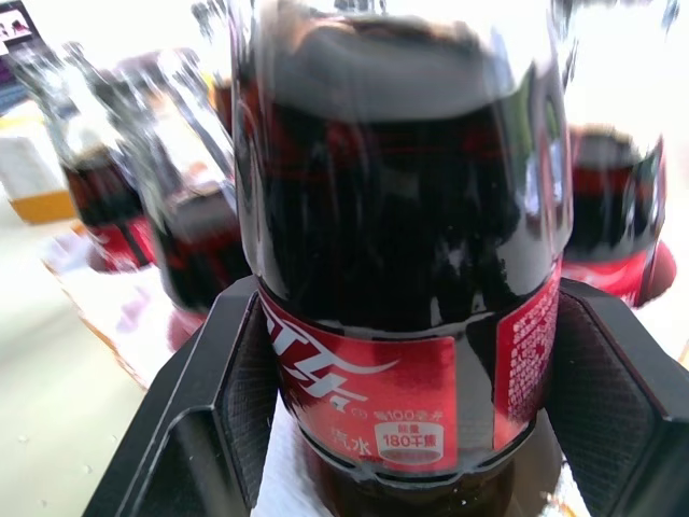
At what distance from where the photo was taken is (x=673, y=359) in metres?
0.061

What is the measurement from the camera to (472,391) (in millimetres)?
61

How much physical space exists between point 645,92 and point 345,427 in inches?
4.21

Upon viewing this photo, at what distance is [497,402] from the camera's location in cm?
6.3

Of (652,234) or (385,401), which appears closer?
(385,401)

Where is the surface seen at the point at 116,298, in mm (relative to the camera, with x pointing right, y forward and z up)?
(-90, 170, -16)

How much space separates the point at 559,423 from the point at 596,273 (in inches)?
2.28

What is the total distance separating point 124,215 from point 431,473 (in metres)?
0.172

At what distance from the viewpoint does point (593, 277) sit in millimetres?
116

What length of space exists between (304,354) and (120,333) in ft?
0.366

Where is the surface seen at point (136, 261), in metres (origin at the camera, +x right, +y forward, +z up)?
(-0.093, 0.193, -0.001)

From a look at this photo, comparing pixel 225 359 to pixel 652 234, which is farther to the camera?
pixel 652 234

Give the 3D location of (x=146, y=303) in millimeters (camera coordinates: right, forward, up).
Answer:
(-75, 165, -17)

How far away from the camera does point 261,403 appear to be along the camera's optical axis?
0.069m

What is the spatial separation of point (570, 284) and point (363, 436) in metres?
0.046

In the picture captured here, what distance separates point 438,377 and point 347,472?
0.026 meters

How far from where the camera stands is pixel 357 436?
0.216ft

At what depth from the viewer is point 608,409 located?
0.206 feet

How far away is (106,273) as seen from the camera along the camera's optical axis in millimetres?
188

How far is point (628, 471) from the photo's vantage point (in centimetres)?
6.0

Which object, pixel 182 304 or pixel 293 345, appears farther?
pixel 182 304
